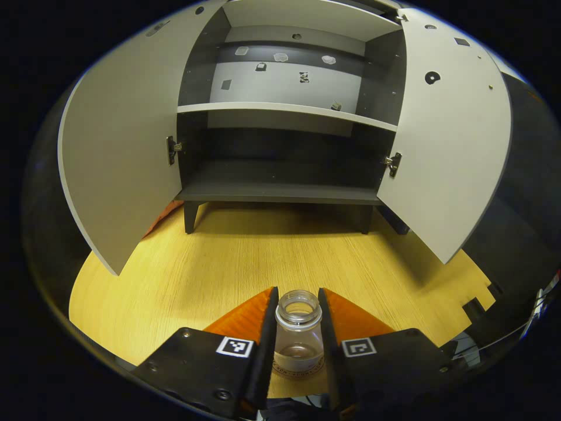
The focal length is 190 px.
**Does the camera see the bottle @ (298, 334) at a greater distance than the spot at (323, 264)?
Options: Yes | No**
No

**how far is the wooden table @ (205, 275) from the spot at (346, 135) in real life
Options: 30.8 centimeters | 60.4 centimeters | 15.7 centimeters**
60.4 centimeters

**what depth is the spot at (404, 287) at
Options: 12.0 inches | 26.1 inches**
12.0 inches

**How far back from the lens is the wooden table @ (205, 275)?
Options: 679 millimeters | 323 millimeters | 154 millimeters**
323 millimeters

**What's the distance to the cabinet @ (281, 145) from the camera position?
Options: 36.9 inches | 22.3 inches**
22.3 inches

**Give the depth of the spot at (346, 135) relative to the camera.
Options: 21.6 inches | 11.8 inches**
21.6 inches

